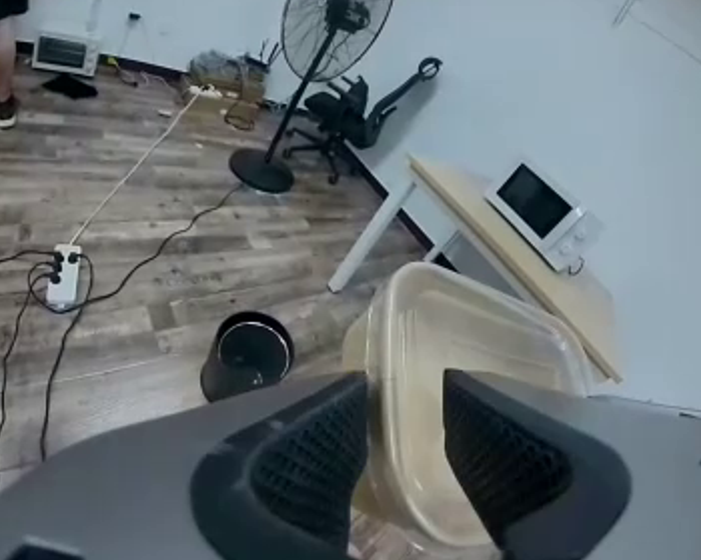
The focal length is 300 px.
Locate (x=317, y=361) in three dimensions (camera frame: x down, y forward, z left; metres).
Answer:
(0.325, 1.247, 0.135)

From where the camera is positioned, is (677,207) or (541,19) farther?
(541,19)

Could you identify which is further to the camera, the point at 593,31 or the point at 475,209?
the point at 593,31

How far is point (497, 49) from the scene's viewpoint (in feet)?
5.225

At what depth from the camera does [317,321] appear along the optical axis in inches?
54.36

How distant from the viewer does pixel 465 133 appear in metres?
1.915

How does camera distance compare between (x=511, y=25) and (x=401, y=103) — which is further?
(x=401, y=103)

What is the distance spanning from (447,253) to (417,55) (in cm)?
166.6

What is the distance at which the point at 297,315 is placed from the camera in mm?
1346

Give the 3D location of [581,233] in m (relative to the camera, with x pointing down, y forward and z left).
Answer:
(-0.144, 0.891, -0.821)

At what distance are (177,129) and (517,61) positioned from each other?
7.549ft

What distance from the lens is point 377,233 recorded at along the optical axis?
1276 millimetres

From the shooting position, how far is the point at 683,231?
1.082 m

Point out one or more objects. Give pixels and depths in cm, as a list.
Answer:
- bin (249,355): 105.2 cm

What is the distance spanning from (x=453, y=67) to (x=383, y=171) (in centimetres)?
103.5

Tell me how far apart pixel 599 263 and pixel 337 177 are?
1.906 meters

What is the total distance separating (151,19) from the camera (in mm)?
1552

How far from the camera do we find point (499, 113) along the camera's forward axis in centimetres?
171.0
